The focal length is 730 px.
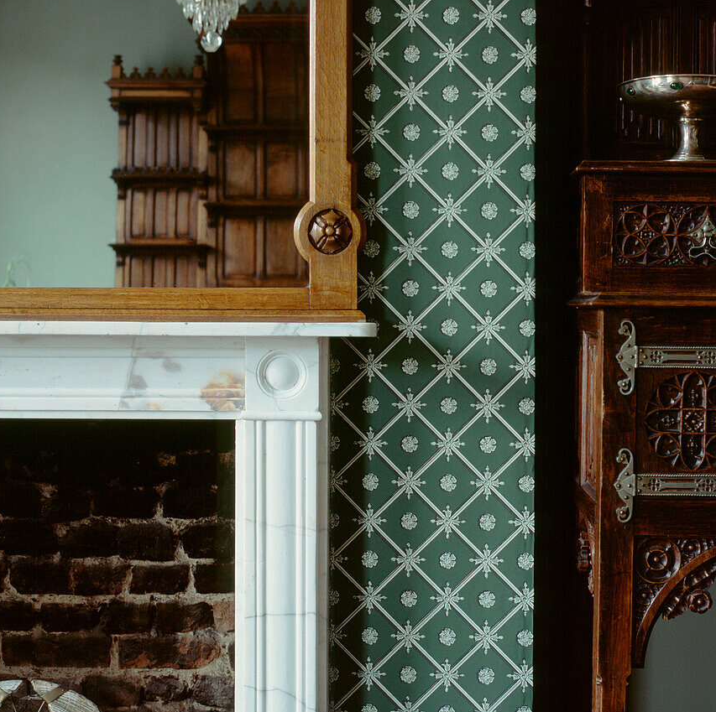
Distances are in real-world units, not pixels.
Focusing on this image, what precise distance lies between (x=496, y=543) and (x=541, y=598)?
0.39 meters

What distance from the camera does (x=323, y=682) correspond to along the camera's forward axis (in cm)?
161

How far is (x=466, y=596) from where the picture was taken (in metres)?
1.64

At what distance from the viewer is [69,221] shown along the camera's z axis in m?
1.60

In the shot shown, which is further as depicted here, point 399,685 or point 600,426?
point 399,685

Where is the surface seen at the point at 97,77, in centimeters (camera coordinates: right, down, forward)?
(-56, -60, 159)

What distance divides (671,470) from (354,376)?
0.68 meters

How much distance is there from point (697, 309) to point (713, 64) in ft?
2.45

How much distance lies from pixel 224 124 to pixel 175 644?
1219mm

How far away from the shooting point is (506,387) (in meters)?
1.61

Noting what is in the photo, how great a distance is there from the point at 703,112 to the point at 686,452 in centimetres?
73

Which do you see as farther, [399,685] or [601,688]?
[399,685]

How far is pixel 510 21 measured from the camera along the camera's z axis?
1.56 m

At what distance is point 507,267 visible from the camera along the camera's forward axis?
5.23 ft

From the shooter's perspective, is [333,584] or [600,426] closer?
[600,426]

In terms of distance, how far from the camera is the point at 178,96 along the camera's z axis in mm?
1584

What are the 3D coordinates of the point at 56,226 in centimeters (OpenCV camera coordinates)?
(-65, -28, 160)

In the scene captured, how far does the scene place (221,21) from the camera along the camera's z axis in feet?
5.14

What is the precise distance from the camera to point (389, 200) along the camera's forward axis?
63.0 inches

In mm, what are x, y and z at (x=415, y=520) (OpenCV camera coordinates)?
(131, 366, 1637)

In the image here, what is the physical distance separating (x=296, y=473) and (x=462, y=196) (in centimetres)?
70
